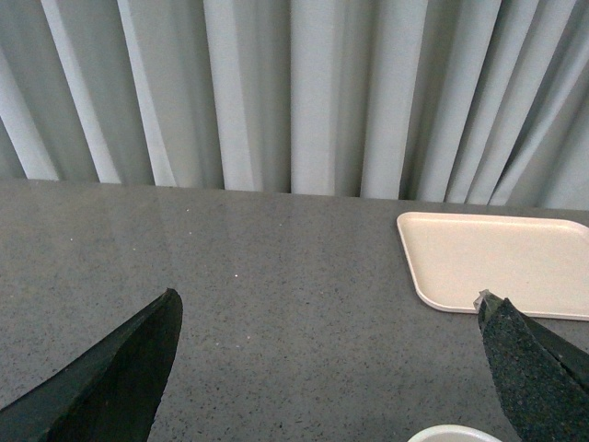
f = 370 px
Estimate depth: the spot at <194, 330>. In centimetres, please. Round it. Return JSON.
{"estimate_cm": 40}
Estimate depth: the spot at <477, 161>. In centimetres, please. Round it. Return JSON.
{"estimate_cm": 61}
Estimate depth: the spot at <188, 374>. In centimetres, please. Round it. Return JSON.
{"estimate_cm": 35}
